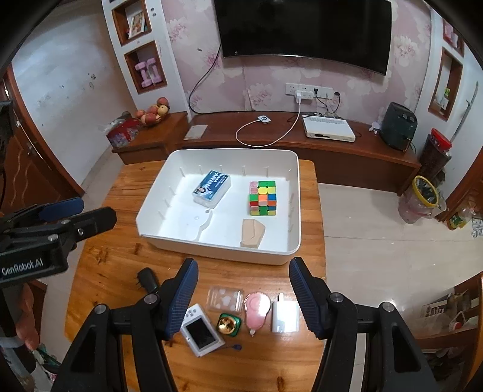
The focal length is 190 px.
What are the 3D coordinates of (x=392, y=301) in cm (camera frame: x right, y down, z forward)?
(86.0, 51.1, 73.8)

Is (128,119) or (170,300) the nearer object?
(170,300)

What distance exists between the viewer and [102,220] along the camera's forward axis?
106 millimetres

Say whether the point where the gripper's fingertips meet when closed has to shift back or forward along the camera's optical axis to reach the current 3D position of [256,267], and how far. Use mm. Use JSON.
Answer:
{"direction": "forward", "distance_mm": 209}

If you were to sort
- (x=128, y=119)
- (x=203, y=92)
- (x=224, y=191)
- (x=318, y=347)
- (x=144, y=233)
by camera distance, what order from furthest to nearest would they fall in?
(x=203, y=92)
(x=128, y=119)
(x=224, y=191)
(x=144, y=233)
(x=318, y=347)

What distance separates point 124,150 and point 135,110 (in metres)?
1.767

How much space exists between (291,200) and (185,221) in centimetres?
24.0

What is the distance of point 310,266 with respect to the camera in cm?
32.8

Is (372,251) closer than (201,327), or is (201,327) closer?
(201,327)

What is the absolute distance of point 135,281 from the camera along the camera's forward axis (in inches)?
13.28

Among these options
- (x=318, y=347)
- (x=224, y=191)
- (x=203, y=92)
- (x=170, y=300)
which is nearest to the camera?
(x=170, y=300)

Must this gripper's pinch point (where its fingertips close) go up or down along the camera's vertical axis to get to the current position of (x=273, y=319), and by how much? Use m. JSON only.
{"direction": "down", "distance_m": 0.134}

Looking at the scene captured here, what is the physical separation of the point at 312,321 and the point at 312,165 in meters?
0.467

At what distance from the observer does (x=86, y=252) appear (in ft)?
1.259

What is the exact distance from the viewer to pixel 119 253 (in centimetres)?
37.7

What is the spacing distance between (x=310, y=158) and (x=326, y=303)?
1.111 m

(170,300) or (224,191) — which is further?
(224,191)

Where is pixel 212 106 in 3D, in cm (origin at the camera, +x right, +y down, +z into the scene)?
(-23.6, -80.3, 122.7)

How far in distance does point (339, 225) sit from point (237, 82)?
3.786 feet

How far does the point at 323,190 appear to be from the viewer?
121.0 centimetres

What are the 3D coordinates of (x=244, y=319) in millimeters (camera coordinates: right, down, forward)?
(0, 183, 287)

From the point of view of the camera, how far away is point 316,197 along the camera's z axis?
41.3cm

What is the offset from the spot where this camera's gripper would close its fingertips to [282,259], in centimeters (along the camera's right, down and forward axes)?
(6.2, 4.0, 16.6)

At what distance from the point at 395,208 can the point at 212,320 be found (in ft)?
4.692

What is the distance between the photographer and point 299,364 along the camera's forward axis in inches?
9.02

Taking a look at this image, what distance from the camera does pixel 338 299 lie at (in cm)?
7.2

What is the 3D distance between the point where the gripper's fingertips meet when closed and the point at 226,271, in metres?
0.225
